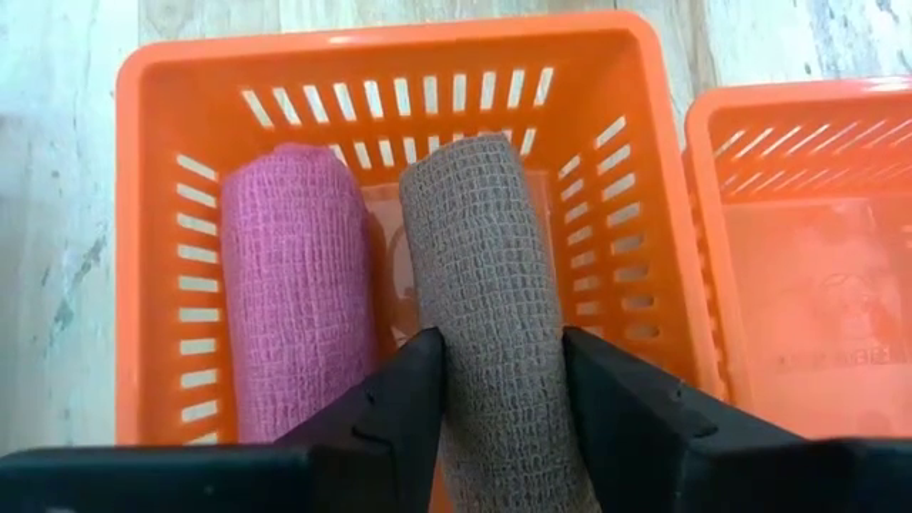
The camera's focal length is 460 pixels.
Question: Robot, how far are your fingertips from the small orange basket @ (800, 151)? Answer in a sentence.
Answer: Distance from the claw tips to the small orange basket @ (800, 151) is estimated at 0.095 m.

Question: Give me the range from the camera to the cloth @ (292, 201). Answer in a sentence.
Answer: The cloth @ (292, 201) lies at roughly 0.103 m from the camera.

Question: up/down in my cam frame to face the cloth @ (292, 201)
Answer in a sentence.
Answer: Pointing the TCP at the cloth @ (292, 201) means moving it in the image up.

Question: Is the cloth @ (292, 201) left or right of the gripper, and by how much? Answer in a sentence.
Answer: Measured left/right from the fingertips, the cloth @ (292, 201) sits 0.047 m to the left.

